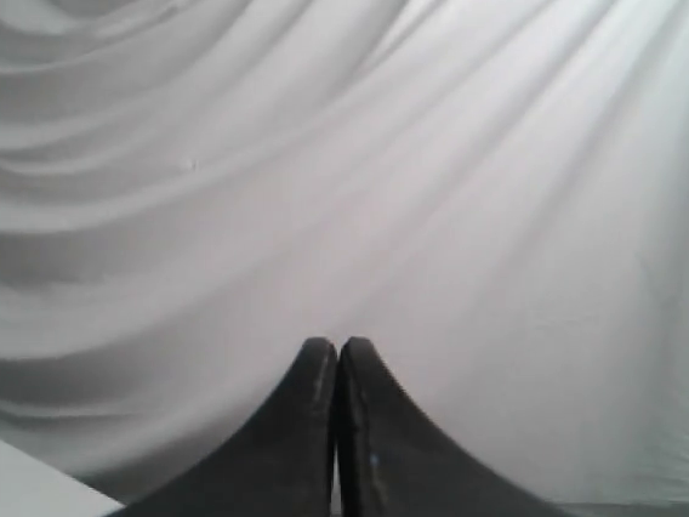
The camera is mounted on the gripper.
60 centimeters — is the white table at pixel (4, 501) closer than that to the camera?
No
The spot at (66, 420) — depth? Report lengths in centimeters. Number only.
96.1
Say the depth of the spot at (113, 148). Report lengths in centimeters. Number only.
89.0
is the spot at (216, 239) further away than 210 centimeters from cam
No
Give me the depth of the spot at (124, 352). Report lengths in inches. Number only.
35.7
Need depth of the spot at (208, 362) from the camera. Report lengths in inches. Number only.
36.2
